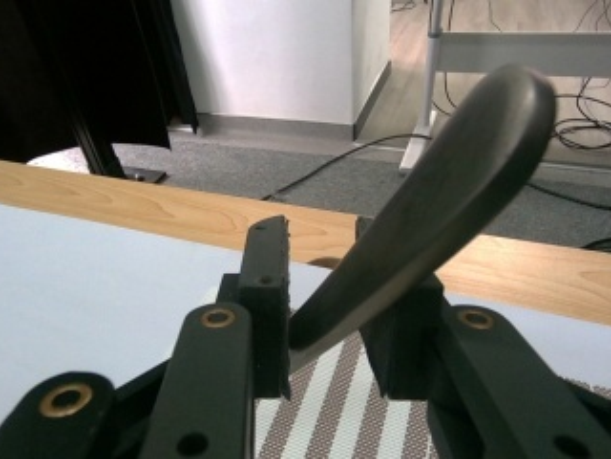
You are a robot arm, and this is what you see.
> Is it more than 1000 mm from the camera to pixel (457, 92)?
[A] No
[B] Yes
[B]
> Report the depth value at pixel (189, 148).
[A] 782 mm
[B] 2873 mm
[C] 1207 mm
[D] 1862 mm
[D]
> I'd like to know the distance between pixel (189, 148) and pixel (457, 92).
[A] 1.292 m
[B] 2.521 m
[A]
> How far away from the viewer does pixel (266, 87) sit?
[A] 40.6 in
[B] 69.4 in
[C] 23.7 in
[B]
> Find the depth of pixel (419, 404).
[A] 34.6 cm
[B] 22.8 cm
[B]
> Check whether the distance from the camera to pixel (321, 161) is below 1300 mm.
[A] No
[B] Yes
[A]
